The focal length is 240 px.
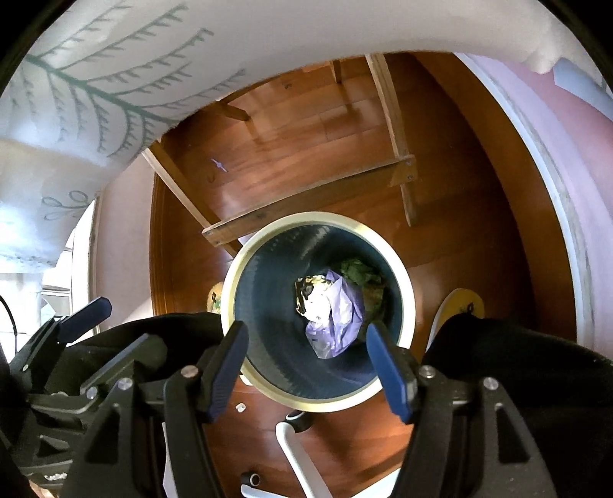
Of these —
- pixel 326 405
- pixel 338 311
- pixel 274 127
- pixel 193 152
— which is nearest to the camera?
pixel 326 405

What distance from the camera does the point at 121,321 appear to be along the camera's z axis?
47.4 centimetres

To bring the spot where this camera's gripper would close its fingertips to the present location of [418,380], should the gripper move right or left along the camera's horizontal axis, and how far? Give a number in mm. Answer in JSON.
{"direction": "right", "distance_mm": 38}

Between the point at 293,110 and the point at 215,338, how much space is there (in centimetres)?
66.0

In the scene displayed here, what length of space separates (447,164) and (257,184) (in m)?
0.498

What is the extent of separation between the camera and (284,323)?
425 mm

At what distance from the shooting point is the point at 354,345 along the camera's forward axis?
0.440 metres

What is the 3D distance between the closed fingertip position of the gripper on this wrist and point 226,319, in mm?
202

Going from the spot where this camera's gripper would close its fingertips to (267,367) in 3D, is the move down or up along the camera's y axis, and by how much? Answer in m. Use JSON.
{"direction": "down", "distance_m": 0.108}

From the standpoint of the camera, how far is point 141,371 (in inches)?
3.15

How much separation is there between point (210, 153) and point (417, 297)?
765 millimetres

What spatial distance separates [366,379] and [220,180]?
66.8cm

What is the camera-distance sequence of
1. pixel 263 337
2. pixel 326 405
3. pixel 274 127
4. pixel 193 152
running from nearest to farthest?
pixel 326 405 < pixel 263 337 < pixel 274 127 < pixel 193 152

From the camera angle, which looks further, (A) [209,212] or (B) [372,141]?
(B) [372,141]

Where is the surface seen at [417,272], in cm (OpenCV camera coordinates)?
(22.4, 1.8, 44.6)

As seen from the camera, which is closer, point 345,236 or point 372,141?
point 345,236

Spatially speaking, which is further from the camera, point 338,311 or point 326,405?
point 338,311

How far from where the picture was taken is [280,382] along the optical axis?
0.941 feet

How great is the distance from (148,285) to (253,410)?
479 mm

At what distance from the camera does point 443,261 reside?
0.428m

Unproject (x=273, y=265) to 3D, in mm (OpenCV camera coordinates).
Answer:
(-53, 3, 360)

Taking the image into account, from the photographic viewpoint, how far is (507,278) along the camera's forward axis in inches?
14.55

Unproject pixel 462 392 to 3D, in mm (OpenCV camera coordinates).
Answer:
(56, 46, 61)

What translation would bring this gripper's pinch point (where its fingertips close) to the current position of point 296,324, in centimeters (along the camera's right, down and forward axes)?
(-2.3, 8.4, 32.9)

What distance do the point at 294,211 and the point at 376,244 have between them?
207 mm

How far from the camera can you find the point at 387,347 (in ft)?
0.299

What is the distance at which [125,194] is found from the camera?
56.5cm
